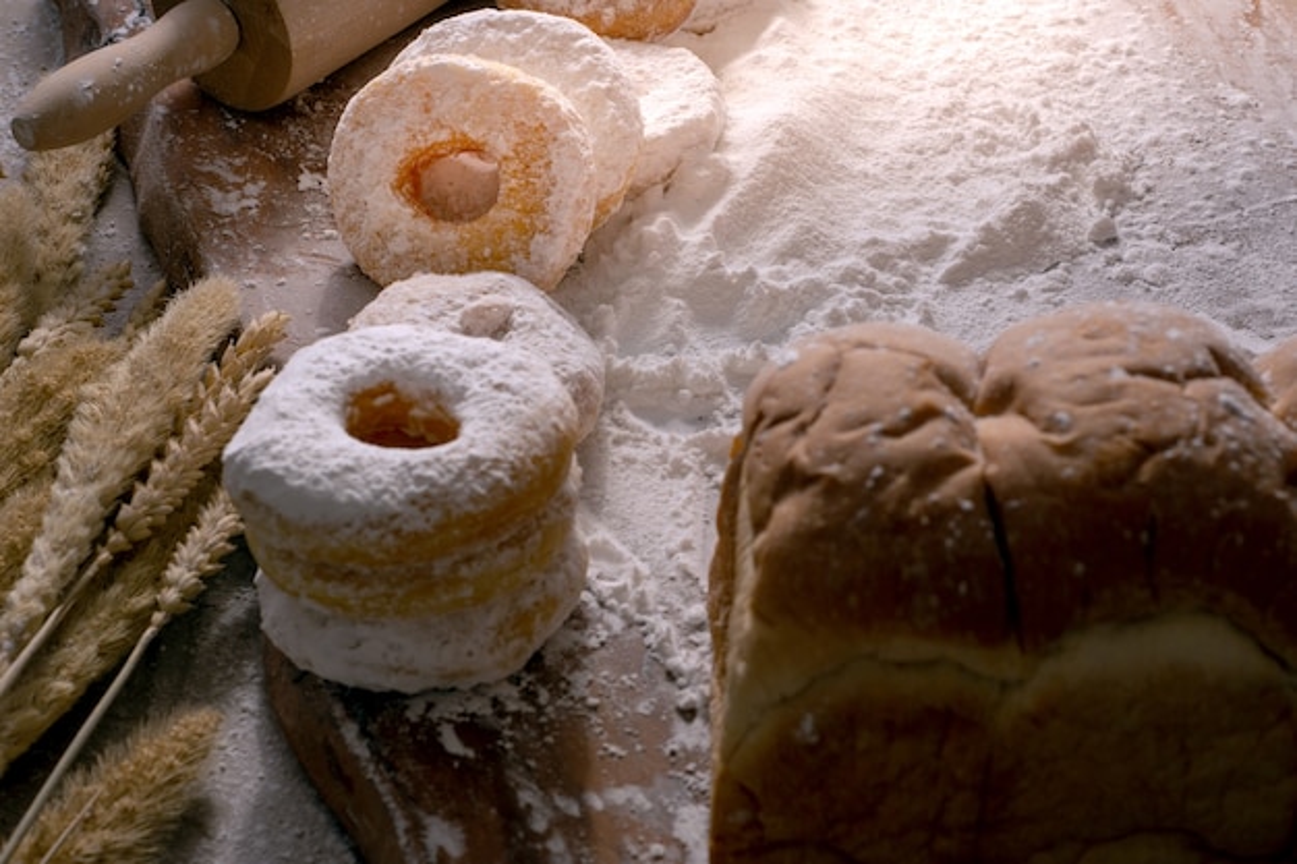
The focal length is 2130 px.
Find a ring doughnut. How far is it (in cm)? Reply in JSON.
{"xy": [402, 471], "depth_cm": 47.2}
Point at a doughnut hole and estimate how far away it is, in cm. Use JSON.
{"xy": [398, 419], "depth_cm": 51.0}
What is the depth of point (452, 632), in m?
0.488
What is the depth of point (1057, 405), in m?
0.427
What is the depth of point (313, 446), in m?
0.477
